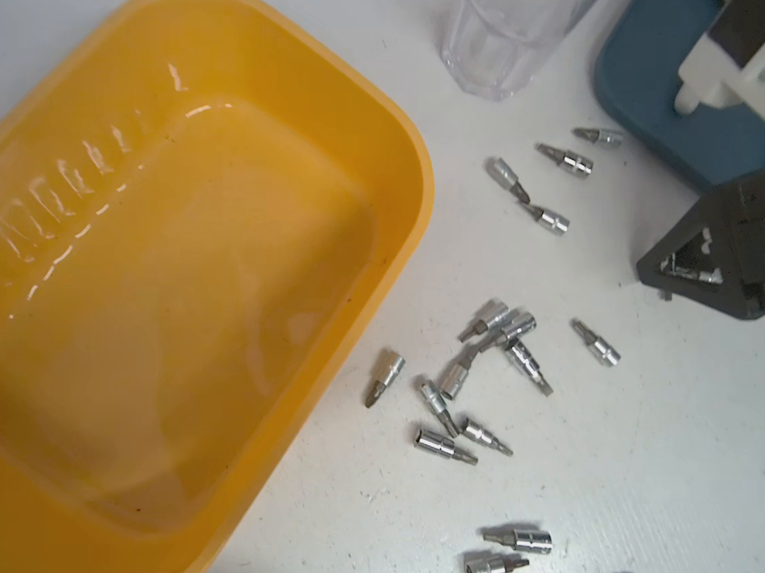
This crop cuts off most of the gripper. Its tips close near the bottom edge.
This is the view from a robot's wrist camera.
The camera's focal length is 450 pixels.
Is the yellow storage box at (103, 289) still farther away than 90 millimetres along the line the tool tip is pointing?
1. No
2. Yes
2. Yes
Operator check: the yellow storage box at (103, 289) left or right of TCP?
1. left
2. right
1. left
